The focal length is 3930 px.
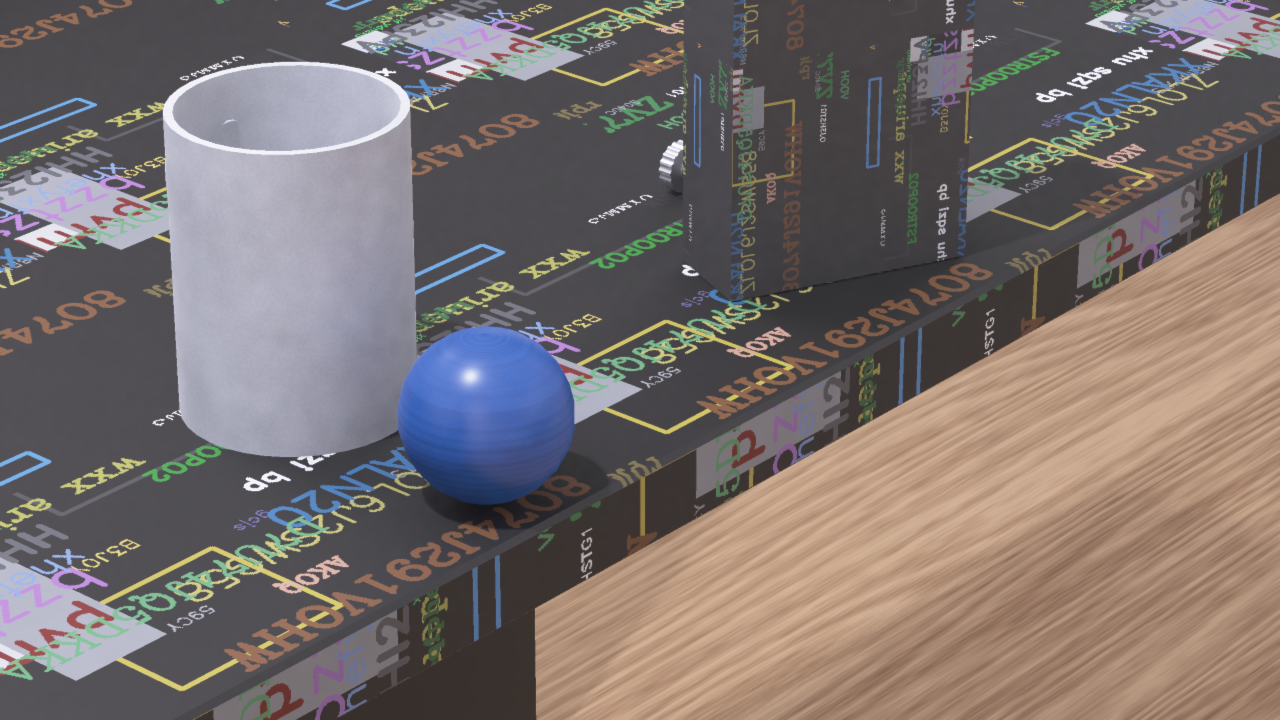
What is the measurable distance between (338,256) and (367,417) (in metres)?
0.061

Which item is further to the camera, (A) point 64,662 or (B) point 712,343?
(B) point 712,343

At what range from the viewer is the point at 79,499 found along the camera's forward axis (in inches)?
49.76

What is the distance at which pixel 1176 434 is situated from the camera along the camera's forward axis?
2.937 m

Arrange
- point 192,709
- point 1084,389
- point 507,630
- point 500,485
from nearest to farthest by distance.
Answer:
point 192,709 → point 500,485 → point 507,630 → point 1084,389

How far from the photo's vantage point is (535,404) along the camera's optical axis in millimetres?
1232

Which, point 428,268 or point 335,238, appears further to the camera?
point 428,268

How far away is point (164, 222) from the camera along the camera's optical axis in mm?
1463

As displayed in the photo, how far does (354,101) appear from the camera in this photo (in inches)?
51.70

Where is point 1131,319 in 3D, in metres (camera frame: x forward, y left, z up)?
(3.119, -0.390, 0.032)

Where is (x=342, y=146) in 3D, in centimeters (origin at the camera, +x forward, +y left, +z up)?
(125.0, 9.5, 6.8)

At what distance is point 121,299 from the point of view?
1.402 meters

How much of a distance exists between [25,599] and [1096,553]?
164.7 centimetres

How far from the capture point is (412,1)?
65.88 inches

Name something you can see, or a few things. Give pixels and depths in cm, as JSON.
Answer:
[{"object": "ball", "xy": [486, 415], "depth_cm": 122.6}]

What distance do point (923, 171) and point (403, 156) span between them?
22.5 cm

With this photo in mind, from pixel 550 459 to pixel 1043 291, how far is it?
0.273 metres

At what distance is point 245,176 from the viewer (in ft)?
4.097
